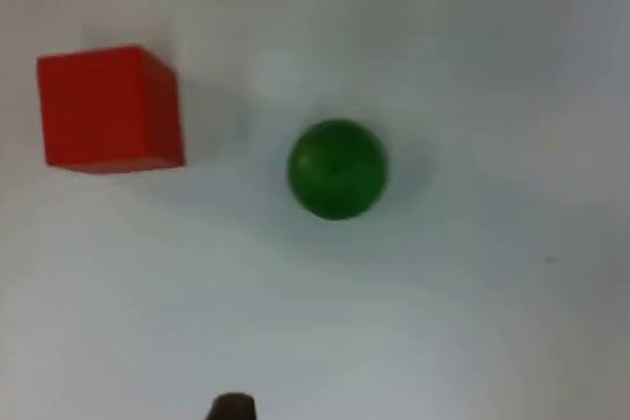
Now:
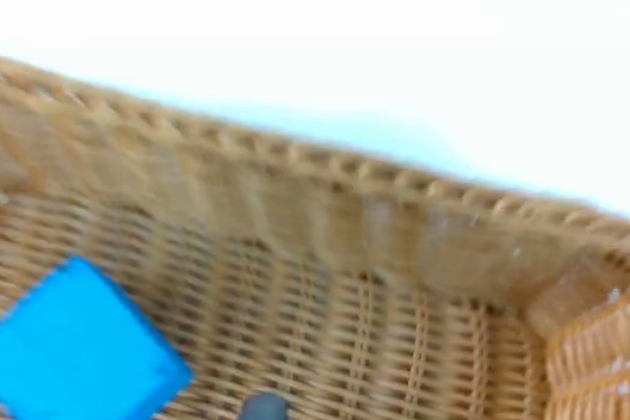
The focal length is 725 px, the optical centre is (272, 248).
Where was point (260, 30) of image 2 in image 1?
out of view
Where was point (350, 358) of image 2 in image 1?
out of view
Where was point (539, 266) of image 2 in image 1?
out of view
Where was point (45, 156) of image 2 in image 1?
out of view
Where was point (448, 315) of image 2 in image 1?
out of view
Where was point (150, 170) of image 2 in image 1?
out of view
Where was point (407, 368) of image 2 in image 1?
out of view
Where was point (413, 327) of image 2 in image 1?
out of view
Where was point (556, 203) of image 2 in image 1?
out of view
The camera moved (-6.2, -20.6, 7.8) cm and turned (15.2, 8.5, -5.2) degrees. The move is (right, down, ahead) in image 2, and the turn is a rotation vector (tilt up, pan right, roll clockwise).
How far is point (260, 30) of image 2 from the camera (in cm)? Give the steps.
In image 1: out of view, so can't triangulate
Depth ≈ 33.6 cm
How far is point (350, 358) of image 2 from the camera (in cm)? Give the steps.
In image 1: out of view, so can't triangulate
Depth ≈ 29.4 cm
